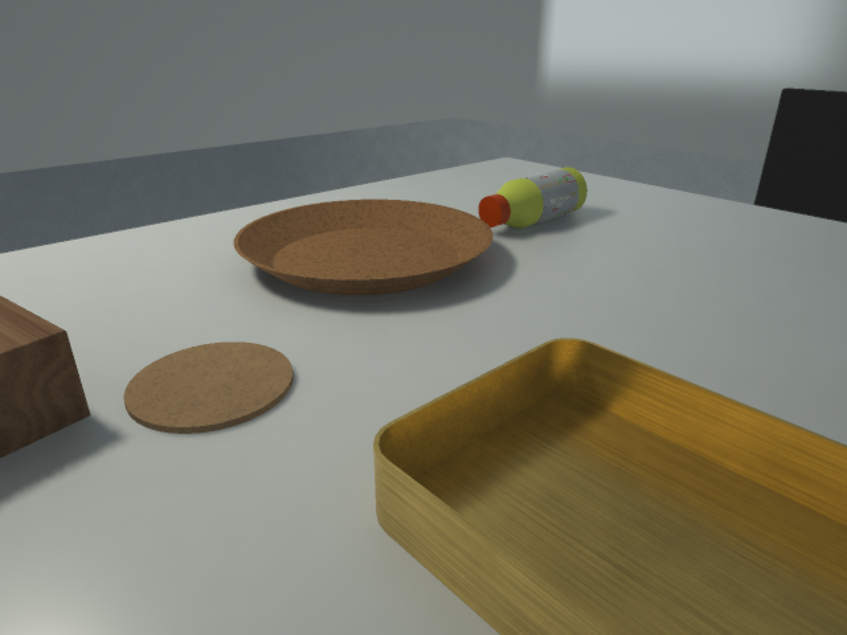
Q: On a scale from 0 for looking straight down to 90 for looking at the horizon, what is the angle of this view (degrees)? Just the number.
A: 64
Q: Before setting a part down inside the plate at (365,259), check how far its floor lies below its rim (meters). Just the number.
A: 0.022
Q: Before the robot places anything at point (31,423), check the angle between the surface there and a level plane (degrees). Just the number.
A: 90
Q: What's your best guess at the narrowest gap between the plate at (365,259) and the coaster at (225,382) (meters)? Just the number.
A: 0.068
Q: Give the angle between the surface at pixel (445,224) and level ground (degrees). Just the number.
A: 40
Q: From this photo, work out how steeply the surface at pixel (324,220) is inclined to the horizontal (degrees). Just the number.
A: 39
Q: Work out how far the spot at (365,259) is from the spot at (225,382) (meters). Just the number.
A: 0.211
